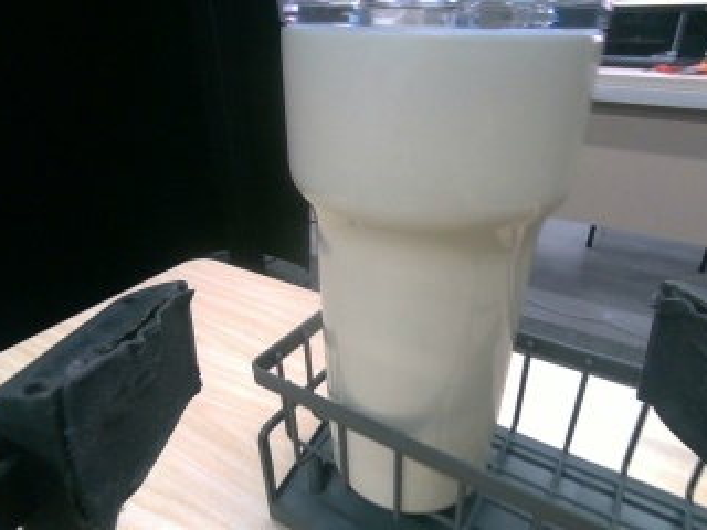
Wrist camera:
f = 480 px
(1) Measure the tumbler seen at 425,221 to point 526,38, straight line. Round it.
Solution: 5 cm
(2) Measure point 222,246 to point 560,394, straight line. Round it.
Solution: 131 cm
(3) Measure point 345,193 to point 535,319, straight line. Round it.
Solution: 154 cm
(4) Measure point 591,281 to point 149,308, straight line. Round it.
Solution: 193 cm
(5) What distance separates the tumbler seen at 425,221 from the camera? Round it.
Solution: 13 cm
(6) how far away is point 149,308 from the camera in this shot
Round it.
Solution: 8 cm
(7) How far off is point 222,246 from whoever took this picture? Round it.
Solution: 151 cm
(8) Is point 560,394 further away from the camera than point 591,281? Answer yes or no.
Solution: no
